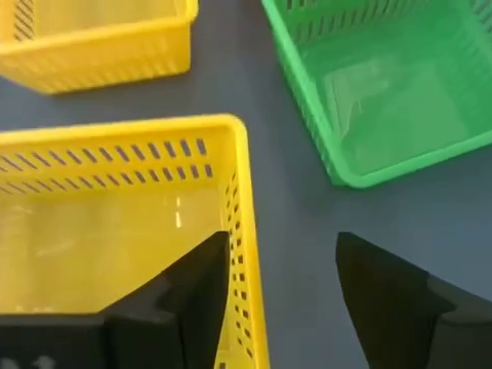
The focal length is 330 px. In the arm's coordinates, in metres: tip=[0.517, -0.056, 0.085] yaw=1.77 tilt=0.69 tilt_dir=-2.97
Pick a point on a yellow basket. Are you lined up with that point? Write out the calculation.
Yellow basket: at (88, 219)
Spot straight below the gripper: (271, 267)
Offset right in the picture: about -0.096 m
Offset up in the picture: about 0.024 m
Picture right, in the arm's axes = (cos(yaw), sin(yaw)) = (cos(1.77), sin(1.77)) = (-0.198, 0.980)
Picture up, in the arm's axes = (-sin(yaw), cos(yaw)) = (-0.980, -0.198)
Move = offset right * picture right + offset up * picture up = -0.096 * (-0.198, 0.980) + 0.024 * (-0.980, -0.198) = (-0.005, -0.099) m
New position = tip + move = (0.517, -0.056) + (-0.005, -0.099) = (0.512, -0.155) m
Distance to move = sqrt((-0.005)^2 + (-0.099)^2) = 0.099 m
Lined up (within 0.02 m)? 0.099 >= 0.02, so no
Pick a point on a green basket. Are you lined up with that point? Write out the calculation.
Green basket: at (415, 82)
Spot straight below the gripper: (271, 267)
Offset right in the picture: about 0.088 m
Offset up in the picture: about 0.108 m
Picture right, in the arm's axes = (cos(yaw), sin(yaw)) = (cos(1.77), sin(1.77)) = (-0.198, 0.980)
Picture up, in the arm's axes = (-sin(yaw), cos(yaw)) = (-0.980, -0.198)
Move = offset right * picture right + offset up * picture up = 0.088 * (-0.198, 0.980) + 0.108 * (-0.980, -0.198) = (-0.123, 0.065) m
New position = tip + move = (0.517, -0.056) + (-0.123, 0.065) = (0.394, 0.009) m
Distance to move = sqrt((-0.123)^2 + 0.065^2) = 0.139 m
Lined up (within 0.02 m)? 0.139 >= 0.02, so no
